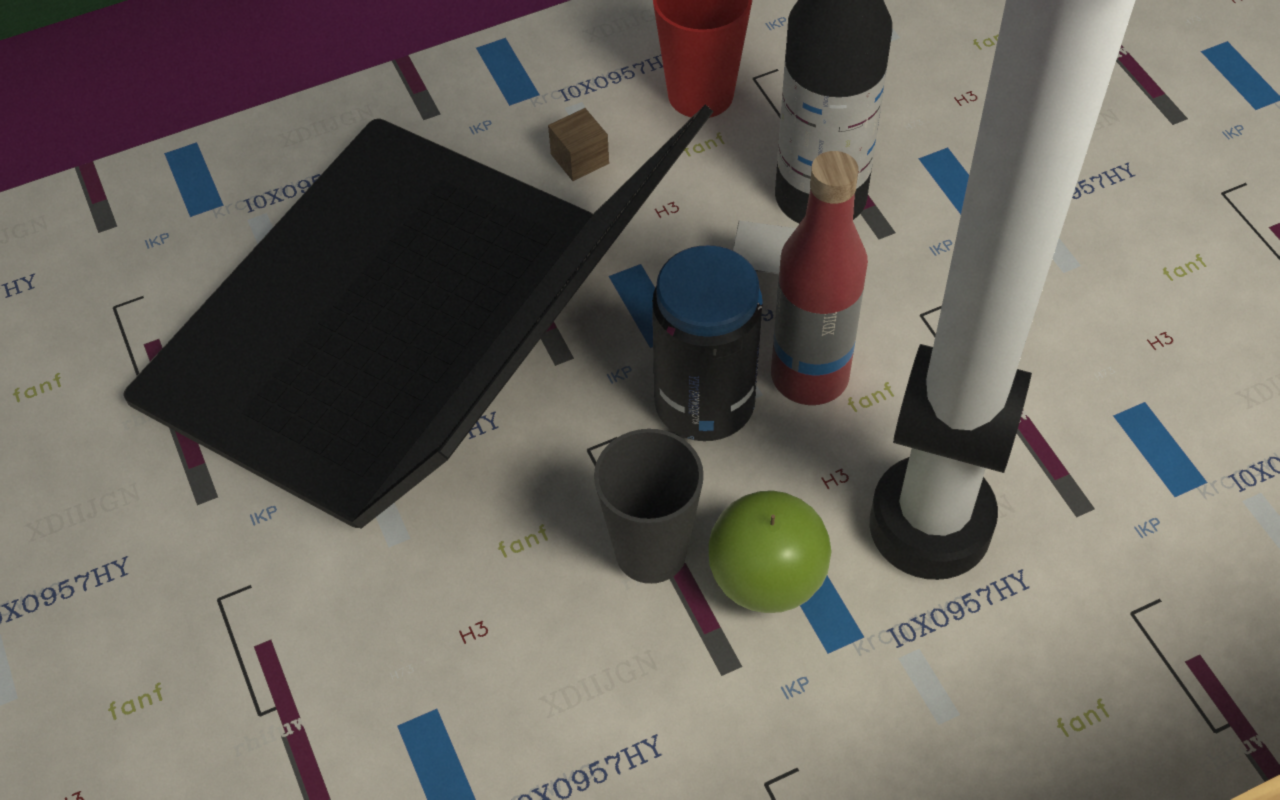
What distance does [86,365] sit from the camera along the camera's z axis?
1.245 meters

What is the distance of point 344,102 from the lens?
54.86 inches

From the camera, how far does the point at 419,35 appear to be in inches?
98.89

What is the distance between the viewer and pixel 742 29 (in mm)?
1299

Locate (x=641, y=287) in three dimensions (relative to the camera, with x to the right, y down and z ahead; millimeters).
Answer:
(1, -89, 1276)

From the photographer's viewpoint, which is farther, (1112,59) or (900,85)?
(900,85)

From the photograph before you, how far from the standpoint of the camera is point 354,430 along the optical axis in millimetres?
1192

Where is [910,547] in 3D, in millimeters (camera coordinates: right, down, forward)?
(185, 101, 1105)

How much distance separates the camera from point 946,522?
1.094 m

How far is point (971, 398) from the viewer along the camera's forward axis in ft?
3.123

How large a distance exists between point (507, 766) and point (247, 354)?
0.388 m

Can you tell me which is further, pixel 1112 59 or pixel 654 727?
pixel 654 727

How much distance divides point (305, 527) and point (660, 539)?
27.3cm

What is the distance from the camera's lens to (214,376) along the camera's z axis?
1.222 metres

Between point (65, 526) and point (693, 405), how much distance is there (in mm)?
462

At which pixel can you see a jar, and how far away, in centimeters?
(706,342), 108.8 centimeters

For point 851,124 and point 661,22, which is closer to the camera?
point 851,124

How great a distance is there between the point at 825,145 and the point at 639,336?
20.3 centimetres

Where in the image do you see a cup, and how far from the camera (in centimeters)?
(649, 491), 112.6 centimeters
